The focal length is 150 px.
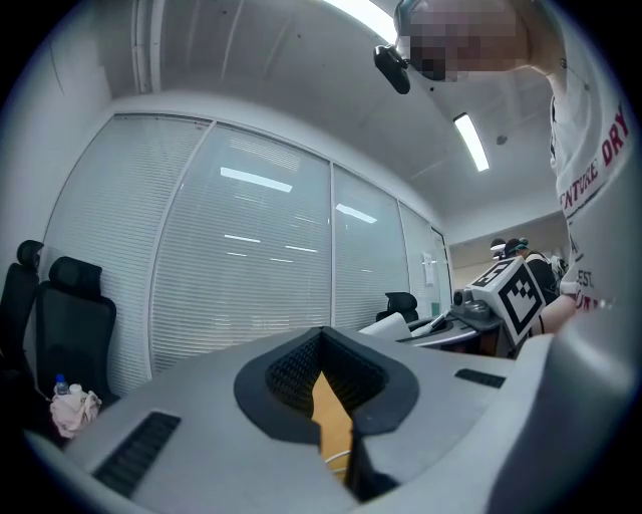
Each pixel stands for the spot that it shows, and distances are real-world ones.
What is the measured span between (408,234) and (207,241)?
209.6 cm

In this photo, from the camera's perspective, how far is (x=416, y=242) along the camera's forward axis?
189.5 centimetres

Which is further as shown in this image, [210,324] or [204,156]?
[204,156]

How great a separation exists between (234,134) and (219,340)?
1429 mm

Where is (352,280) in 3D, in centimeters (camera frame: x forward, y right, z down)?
(114.9, 24.8, 19.8)

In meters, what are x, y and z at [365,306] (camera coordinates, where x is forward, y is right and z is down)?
(1.162, 0.364, 0.418)

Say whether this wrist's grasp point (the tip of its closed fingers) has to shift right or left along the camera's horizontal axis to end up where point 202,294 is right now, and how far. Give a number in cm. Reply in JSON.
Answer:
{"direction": "left", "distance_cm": 61.7}

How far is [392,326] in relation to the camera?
15.0 cm

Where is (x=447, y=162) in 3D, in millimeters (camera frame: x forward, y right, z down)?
(1993, 2300, -1686)

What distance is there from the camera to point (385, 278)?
136.4cm

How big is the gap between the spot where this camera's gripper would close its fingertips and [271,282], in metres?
0.80

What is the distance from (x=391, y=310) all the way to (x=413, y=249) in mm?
1164

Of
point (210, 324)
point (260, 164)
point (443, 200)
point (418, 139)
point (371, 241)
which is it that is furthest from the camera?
point (443, 200)

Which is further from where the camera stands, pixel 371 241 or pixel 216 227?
pixel 371 241

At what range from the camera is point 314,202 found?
1137 millimetres

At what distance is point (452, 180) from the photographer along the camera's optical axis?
2.29m

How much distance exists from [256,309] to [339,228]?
2.758 ft

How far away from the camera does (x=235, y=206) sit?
0.83 meters

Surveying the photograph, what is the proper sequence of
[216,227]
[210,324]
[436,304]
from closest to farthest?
[210,324] < [216,227] < [436,304]

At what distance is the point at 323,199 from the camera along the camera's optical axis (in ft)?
3.90

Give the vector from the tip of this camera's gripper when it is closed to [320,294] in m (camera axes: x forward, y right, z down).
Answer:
(0.881, -0.009, 0.211)

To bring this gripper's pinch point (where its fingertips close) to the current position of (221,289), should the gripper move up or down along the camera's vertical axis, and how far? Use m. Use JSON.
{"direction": "down", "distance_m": 0.129}

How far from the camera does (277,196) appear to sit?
3.235 feet

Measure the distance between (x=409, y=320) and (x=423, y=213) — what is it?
6.984 ft

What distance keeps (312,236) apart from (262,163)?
2.194 ft

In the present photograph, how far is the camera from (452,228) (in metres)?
2.73
